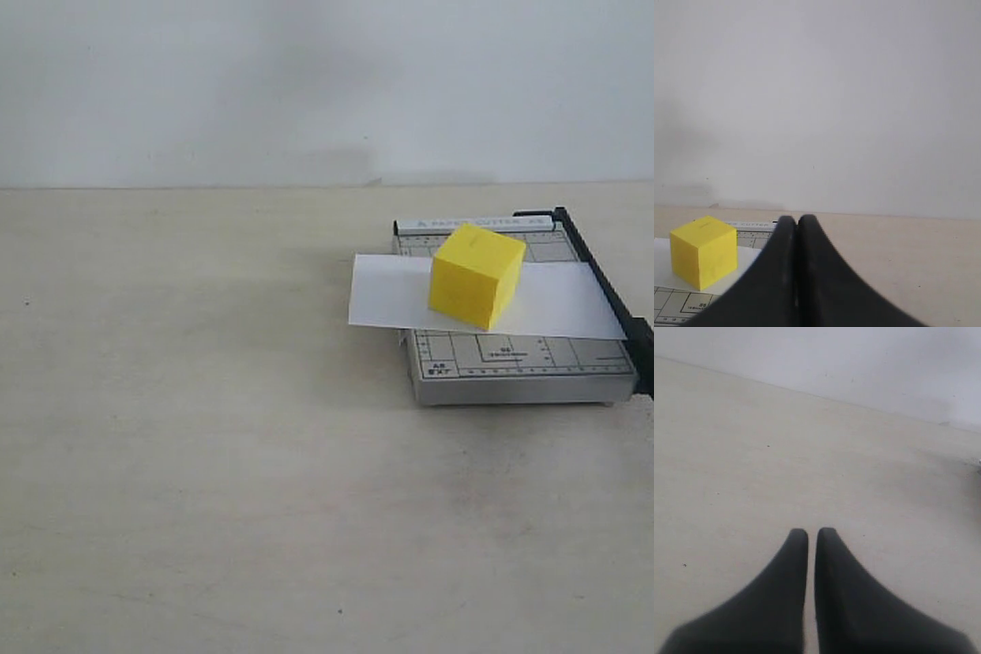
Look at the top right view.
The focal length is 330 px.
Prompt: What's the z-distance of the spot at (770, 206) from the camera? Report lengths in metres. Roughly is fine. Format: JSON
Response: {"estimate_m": 0.73}

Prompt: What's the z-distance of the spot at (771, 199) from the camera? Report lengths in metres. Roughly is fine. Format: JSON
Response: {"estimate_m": 0.72}

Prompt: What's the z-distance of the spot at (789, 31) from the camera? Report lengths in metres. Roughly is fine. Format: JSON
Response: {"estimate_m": 0.61}

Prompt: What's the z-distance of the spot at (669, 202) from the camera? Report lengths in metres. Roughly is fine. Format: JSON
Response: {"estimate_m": 0.73}

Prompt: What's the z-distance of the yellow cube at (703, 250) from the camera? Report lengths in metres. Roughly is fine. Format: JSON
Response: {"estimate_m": 0.41}

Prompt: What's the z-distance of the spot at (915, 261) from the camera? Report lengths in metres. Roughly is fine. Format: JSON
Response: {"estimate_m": 0.57}

